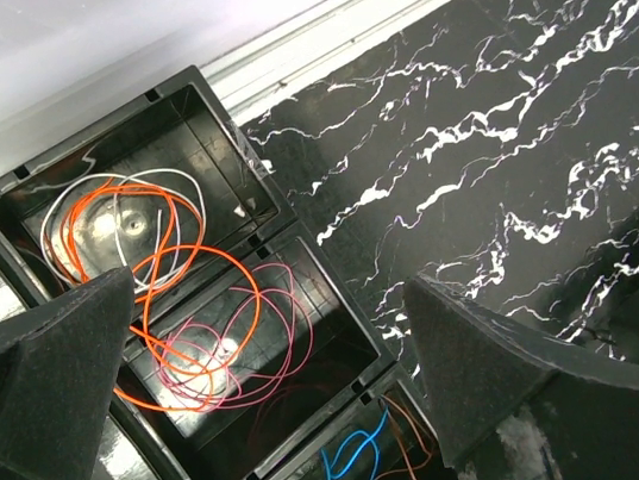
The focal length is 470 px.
hmm, the black tray at x=217, y=455... left of my hand or right?
left

How much more must the gripper move forward for its fingers to be level with the black tray at x=217, y=455 in centimeters?
0.6

